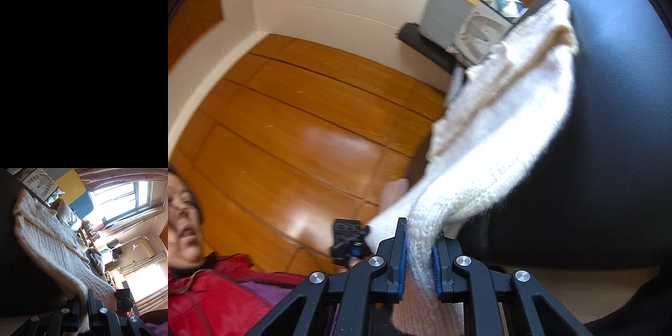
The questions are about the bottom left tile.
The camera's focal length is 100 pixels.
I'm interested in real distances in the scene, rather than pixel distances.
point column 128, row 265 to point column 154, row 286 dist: 1.3 m
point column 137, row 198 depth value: 1.7 m
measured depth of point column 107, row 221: 2.2 m
